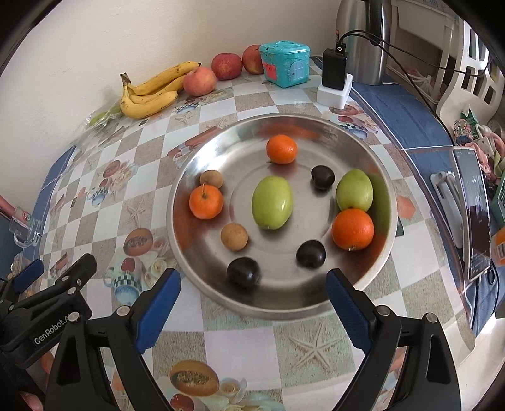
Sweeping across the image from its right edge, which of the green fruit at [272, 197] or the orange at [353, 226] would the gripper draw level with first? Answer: the orange
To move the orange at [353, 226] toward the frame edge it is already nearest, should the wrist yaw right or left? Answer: left
